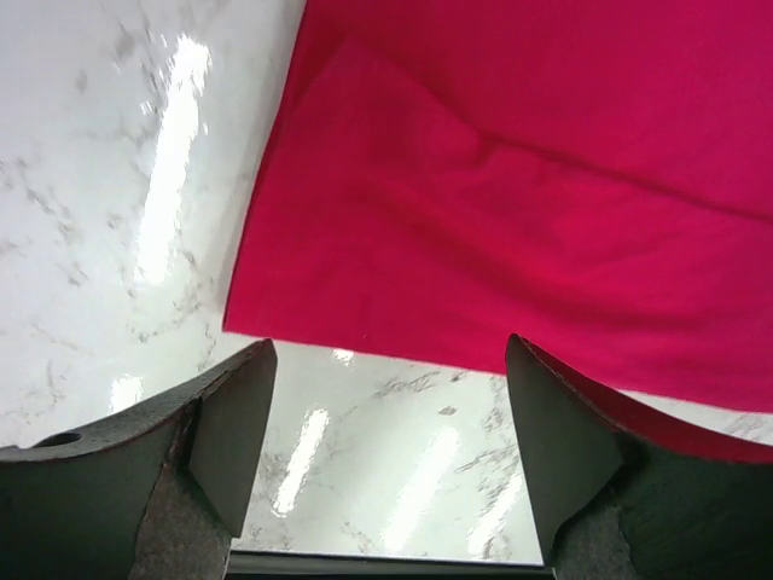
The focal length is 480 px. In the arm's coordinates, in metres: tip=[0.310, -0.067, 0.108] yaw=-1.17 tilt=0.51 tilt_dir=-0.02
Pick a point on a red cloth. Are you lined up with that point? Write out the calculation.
Red cloth: pixel (546, 169)
Going straight down, the gripper lands at: (348, 255)
Error right in the image ≈ 0.101 m
Error up in the image ≈ 0.038 m
Image right, in the arm's axes = (cos(yaw), sin(yaw)) = (cos(-1.17), sin(-1.17)) = (0.390, -0.921)
Image up, in the arm's axes = (-sin(yaw), cos(yaw)) = (0.921, 0.390)
Move = error right × image right + error up × image up = 0.101 × (0.390, -0.921) + 0.038 × (0.921, 0.390) = (0.074, -0.078) m
Target = tip + move = (0.310, -0.067) + (0.074, -0.078) = (0.384, -0.145) m
Length of the move = √(0.074² + (-0.078)²) = 0.108 m
Lined up (within 0.02 m)? 0.108 ≥ 0.02, so no
